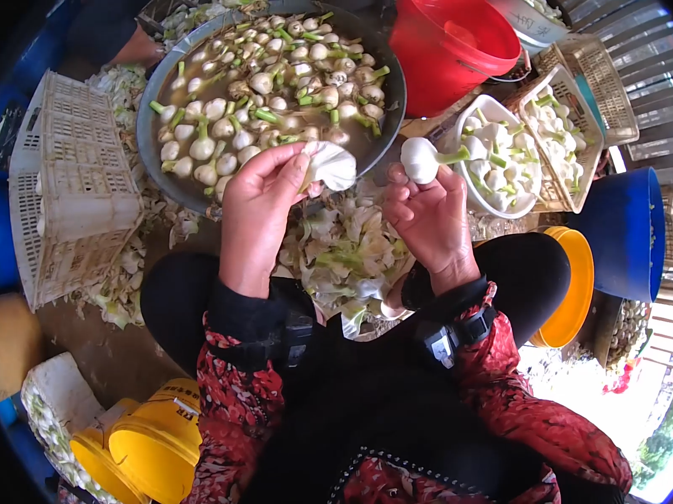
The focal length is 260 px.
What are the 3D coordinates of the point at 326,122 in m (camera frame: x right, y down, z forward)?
(-0.026, -0.276, 0.500)

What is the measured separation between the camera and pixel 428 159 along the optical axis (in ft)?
0.738

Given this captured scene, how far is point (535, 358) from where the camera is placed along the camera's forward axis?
78.1 centimetres

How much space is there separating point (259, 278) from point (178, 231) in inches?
21.50

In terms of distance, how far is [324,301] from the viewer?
63.0 cm

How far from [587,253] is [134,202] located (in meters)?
1.134

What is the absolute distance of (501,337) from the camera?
0.850ft

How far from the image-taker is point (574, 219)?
713mm

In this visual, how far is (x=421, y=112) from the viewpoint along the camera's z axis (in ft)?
2.108

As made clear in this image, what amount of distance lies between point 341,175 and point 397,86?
1.335ft

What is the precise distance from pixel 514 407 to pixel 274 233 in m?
0.271

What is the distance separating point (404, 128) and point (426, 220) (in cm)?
50.1

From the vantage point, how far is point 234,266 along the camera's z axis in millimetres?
200

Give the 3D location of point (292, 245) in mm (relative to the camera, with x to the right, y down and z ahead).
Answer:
(-100, -14, 576)

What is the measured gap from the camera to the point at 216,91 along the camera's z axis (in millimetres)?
466

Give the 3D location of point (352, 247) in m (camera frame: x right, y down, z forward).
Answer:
(0.035, -0.010, 0.567)

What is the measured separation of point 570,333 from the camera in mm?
433

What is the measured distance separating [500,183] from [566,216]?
69.2cm
